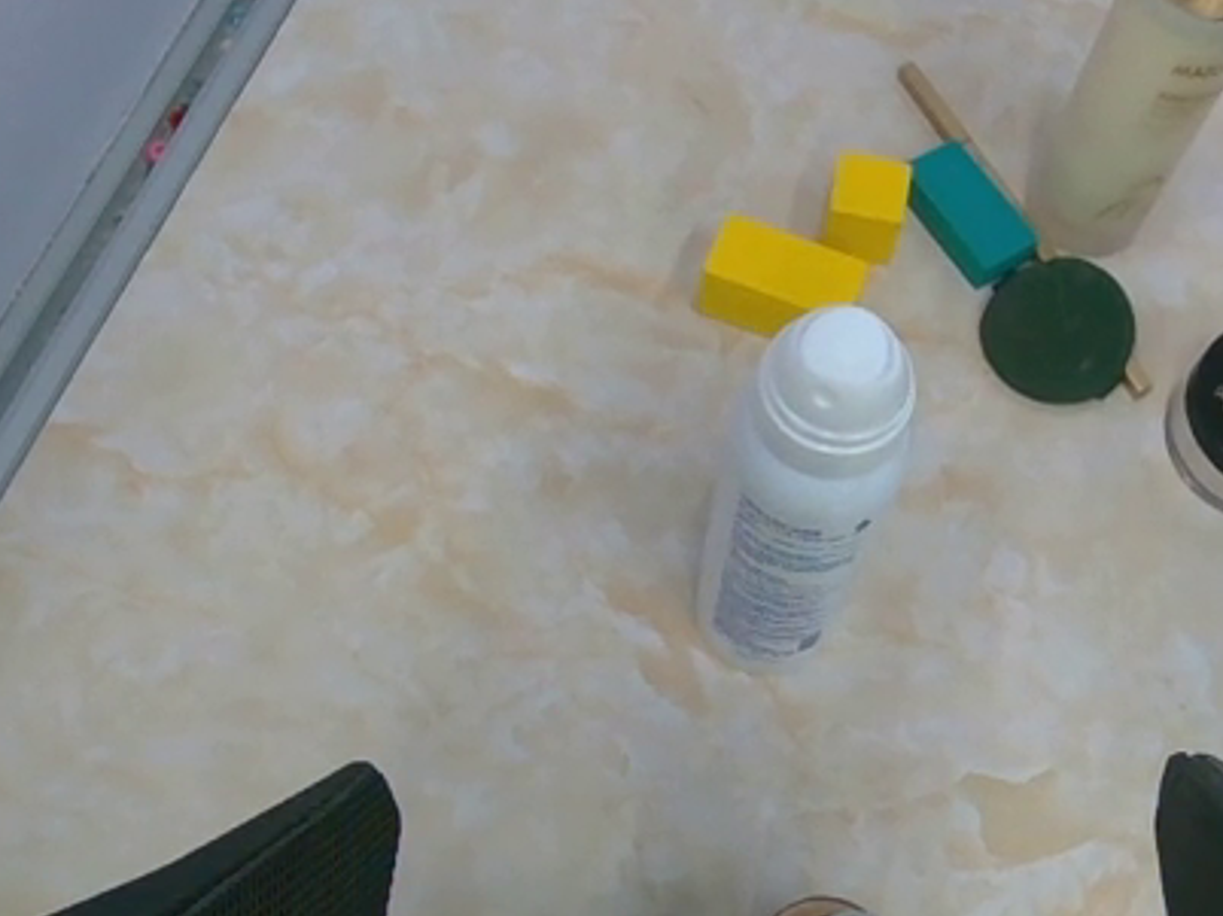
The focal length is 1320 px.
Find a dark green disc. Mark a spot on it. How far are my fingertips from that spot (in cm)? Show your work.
Where the fingertips would meet: at (776, 789), depth ≈ 14.9 cm
Dark green disc: at (1054, 327), depth ≈ 44.8 cm
Forward = object depth − fingertip depth = 44.8 − 14.9 = 29.9 cm
Right of the fingertips ≈ 9.5 cm
Down from the fingertips ≈ -11.9 cm
Total distance = √(forward² + right² + down²) = √(29.9² + 9.5² + (-11.9)²) = 33.6 cm
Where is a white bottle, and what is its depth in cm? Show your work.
Pixel: (813, 473)
Edge pixels: (726, 468), (889, 507)
Apparent size = √((889 − 726)² + (507 − 468)²) = 168 px
Actual size ≈ 3.8 cm
Distance from the camera = focal length × actual size ÷ apparent size = 1320 × 3.8 ÷ 168 = 29.9 cm
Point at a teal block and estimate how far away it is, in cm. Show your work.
Pixel: (984, 235)
Edge pixels: (921, 155), (1011, 270)
Apparent size = √((1011 − 921)² + (270 − 155)²) = 146 px
Actual size ≈ 5.3 cm
Distance from the camera = focal length × actual size ÷ apparent size = 1320 × 5.3 ÷ 146 = 47.9 cm
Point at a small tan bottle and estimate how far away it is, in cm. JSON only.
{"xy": [1160, 47], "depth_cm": 37.8}
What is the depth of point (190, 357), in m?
0.418
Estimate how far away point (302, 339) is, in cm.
42.5
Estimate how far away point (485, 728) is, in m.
0.389
